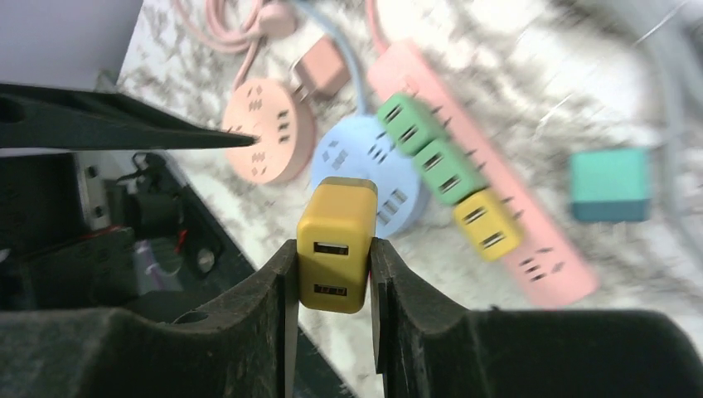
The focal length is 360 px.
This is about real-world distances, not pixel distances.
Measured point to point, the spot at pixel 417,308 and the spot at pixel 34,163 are 0.18 metres apart.
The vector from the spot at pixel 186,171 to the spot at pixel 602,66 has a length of 0.47 metres.
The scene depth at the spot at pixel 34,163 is 0.16 metres.
